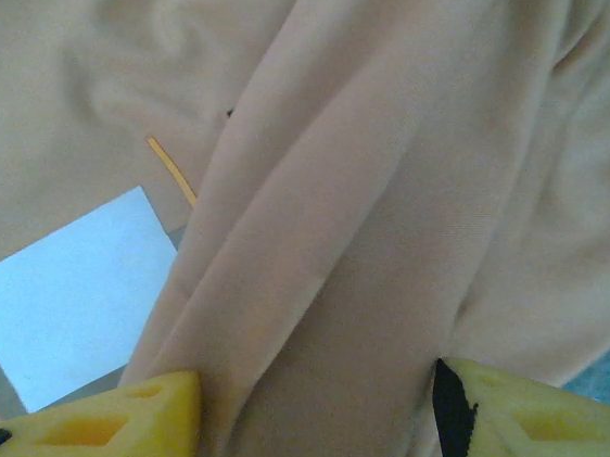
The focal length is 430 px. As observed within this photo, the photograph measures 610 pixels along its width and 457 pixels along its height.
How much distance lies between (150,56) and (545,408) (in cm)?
11.7

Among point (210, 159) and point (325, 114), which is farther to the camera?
point (210, 159)

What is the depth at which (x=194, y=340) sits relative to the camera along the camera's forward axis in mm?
92

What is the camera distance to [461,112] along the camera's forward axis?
9.7cm

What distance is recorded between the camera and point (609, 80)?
10.4cm

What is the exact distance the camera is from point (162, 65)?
0.367ft

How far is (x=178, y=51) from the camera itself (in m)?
0.111

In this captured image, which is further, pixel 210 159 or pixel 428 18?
pixel 210 159

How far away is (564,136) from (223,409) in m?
0.104

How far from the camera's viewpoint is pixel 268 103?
0.308ft

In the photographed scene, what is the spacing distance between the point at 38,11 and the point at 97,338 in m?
0.089

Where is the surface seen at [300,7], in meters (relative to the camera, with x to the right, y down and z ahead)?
(-0.001, -0.053, 0.100)

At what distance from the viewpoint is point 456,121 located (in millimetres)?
97

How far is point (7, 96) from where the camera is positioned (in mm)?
113

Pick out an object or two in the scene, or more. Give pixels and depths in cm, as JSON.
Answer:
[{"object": "white label", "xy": [67, 296], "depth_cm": 12.1}]

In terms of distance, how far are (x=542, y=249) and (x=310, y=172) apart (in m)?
0.065

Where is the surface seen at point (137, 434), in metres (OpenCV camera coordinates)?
(-0.025, 0.031, 0.065)
